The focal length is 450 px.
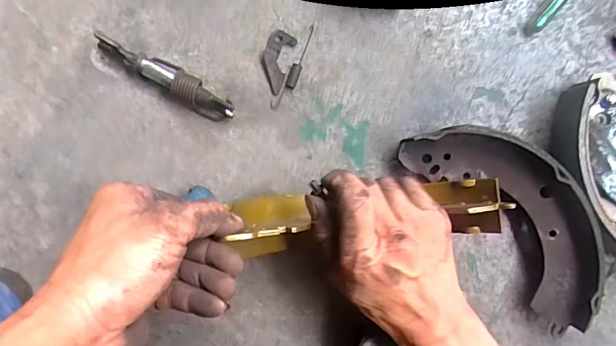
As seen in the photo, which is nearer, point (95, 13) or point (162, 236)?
point (162, 236)

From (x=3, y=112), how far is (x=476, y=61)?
0.412 metres

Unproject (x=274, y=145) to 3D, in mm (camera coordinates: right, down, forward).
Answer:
(-29, -24, 395)

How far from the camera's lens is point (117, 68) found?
0.391 m

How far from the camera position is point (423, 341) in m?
0.309

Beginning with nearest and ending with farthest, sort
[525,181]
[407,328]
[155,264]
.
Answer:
[155,264] < [407,328] < [525,181]

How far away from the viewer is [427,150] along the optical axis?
0.372 meters

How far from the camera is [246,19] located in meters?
0.390

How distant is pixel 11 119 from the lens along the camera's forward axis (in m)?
0.393

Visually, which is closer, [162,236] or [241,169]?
[162,236]

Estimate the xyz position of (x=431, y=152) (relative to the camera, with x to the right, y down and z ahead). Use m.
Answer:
(0.102, -0.017, 0.373)

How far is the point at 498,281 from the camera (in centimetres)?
40.2

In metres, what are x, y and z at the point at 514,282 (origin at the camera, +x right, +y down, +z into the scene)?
(0.183, 0.097, 0.401)

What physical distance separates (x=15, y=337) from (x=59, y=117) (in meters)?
0.242

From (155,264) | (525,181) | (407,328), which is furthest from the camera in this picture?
(525,181)

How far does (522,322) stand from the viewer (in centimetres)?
40.2

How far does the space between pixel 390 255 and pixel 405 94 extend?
0.161 metres

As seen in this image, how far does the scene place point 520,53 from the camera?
39.0 centimetres

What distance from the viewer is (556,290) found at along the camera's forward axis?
378mm

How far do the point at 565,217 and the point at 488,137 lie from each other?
0.302 ft

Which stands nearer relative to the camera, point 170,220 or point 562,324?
point 170,220

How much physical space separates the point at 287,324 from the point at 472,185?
19.9 centimetres

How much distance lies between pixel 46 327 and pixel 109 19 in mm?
279
